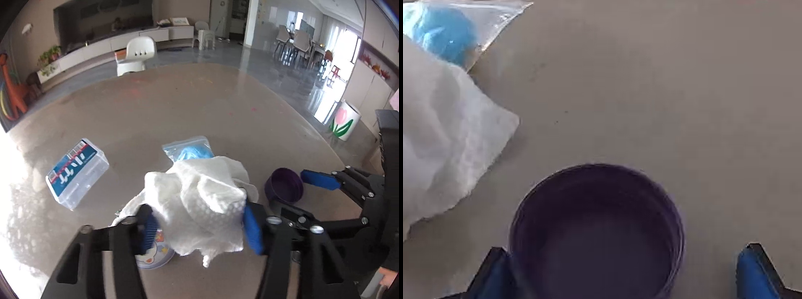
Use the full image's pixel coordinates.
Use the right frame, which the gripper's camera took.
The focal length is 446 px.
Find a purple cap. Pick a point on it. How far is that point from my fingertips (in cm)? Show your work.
Where the fingertips would meet: at (630, 273), depth ≈ 12.9 cm
Purple cap: at (597, 254), depth ≈ 12.1 cm
Ahead = object depth - fingertip depth = 12.1 - 12.9 = -0.8 cm
Right of the fingertips ≈ -0.9 cm
Down from the fingertips ≈ -0.8 cm
Distance = sqrt(ahead^2 + right^2 + down^2) = sqrt((-0.8)^2 + (-0.9)^2 + (-0.8)^2) = 1.4 cm
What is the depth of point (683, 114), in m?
0.156
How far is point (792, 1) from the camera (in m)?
0.200
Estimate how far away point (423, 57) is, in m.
0.118
